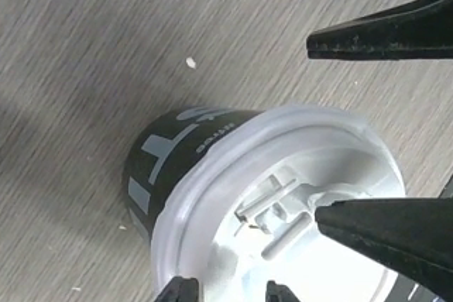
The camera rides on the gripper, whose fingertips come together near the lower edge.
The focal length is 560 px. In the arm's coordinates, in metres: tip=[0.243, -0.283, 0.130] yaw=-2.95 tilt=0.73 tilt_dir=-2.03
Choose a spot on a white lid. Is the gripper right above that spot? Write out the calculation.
White lid: at (236, 230)
Going straight down, the gripper lands at: (209, 271)
Error right in the image ≈ 0.008 m
Error up in the image ≈ 0.012 m
Image right, in the arm's axes = (cos(yaw), sin(yaw)) = (cos(-2.95), sin(-2.95)) = (-0.982, -0.190)
Image up, in the arm's axes = (-sin(yaw), cos(yaw)) = (0.190, -0.982)
Move = error right · image right + error up · image up = 0.008 · (-0.982, -0.190) + 0.012 · (0.190, -0.982) = (-0.006, -0.013) m
New position = tip + move = (0.243, -0.283) + (-0.006, -0.013) = (0.237, -0.296) m
Distance to move = √((-0.006)² + (-0.013)²) = 0.014 m
Lined up (within 0.02 m)? 0.014 < 0.02, so yes
